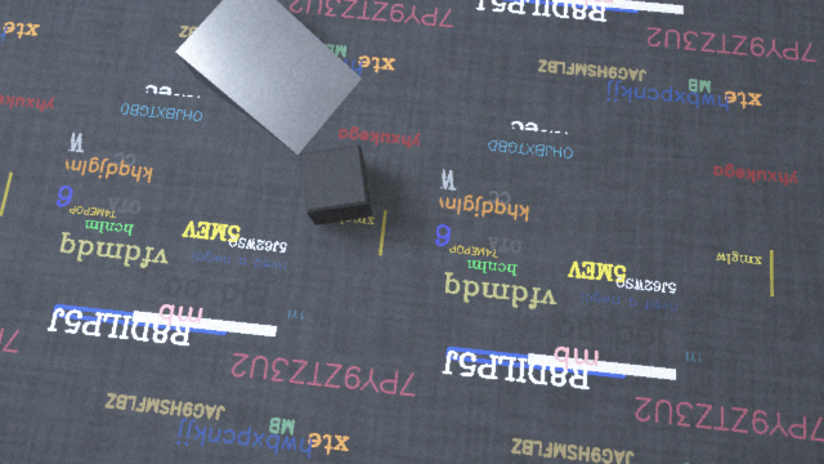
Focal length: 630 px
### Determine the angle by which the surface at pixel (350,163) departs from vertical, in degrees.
90

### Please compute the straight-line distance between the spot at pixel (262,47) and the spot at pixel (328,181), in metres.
0.096

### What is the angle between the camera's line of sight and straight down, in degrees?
12

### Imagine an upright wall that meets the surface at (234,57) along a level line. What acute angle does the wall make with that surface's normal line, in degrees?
23

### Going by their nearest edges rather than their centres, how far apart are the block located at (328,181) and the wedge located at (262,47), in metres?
0.013

